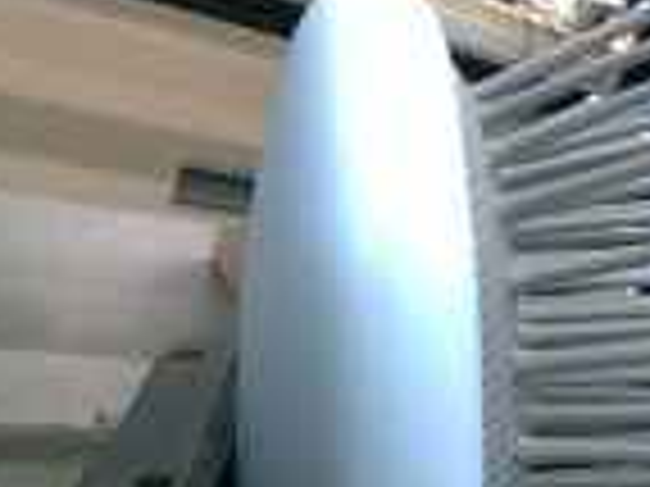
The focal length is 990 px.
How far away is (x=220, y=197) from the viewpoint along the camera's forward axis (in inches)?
57.22

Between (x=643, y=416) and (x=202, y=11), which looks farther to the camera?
(x=202, y=11)

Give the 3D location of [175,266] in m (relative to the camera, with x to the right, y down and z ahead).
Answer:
(-0.306, 0.050, 2.040)

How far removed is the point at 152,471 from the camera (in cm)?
8.1

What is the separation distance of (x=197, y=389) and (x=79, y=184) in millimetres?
1310

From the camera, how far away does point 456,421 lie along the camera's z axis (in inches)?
2.72

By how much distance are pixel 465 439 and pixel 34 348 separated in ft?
5.265

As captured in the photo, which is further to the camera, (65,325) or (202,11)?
(65,325)

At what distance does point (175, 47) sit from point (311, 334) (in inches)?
50.04

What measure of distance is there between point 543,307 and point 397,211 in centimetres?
2.2

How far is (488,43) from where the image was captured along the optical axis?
56.28 inches

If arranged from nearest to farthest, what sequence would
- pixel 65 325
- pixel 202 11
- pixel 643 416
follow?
1. pixel 643 416
2. pixel 202 11
3. pixel 65 325

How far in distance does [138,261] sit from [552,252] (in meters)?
1.944

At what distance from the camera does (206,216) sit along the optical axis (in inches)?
57.56

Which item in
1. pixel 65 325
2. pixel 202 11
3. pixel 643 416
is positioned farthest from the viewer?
pixel 65 325

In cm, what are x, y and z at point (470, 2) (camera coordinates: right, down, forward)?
(20.5, -33.5, 142.3)

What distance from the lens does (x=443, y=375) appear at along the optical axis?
0.069m

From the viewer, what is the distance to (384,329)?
70 mm

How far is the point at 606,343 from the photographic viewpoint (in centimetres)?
8.6

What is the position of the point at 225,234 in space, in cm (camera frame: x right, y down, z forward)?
(-20.9, -1.5, 210.0)

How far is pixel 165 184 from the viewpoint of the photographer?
140.9 centimetres

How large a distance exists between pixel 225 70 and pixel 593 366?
1.288 metres

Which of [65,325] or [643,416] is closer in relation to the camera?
[643,416]
